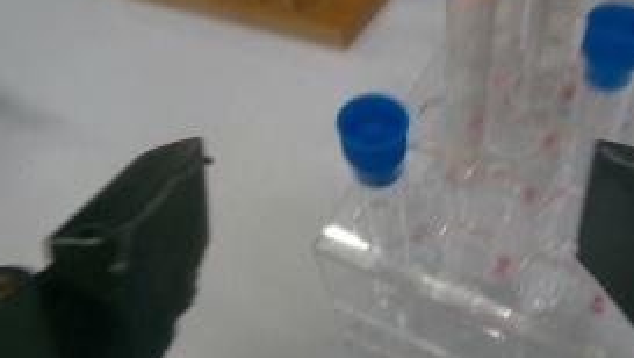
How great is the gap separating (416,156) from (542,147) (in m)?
0.040

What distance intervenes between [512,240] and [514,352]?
0.097ft

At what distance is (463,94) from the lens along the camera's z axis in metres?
0.180

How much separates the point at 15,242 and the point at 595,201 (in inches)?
10.68

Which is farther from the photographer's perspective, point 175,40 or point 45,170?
point 175,40

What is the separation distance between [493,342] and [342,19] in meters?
0.231

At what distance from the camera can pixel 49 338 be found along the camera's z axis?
5.8cm

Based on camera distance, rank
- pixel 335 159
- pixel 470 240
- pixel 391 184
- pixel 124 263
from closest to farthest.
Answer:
1. pixel 124 263
2. pixel 391 184
3. pixel 470 240
4. pixel 335 159

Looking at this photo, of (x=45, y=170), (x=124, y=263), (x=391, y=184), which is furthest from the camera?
(x=45, y=170)

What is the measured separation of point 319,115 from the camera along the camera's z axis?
0.286 m

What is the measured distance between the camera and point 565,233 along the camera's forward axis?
140 mm

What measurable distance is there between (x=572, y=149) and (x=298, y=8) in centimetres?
22.1

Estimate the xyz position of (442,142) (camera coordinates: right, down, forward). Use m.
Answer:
(0.043, -0.012, 0.169)

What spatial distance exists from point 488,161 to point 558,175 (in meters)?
0.021

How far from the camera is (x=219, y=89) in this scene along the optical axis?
0.317 m

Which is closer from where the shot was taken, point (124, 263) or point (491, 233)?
point (124, 263)

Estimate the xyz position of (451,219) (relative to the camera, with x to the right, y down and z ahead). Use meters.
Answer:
(0.040, 0.012, 0.150)

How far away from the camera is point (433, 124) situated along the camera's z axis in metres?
0.175

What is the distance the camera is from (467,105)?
0.177 m

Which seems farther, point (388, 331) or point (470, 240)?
point (388, 331)

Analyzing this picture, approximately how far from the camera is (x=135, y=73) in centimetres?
34.3

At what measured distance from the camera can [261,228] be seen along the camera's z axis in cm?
24.5

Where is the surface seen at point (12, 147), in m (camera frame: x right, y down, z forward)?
(-0.185, -0.020, 0.315)
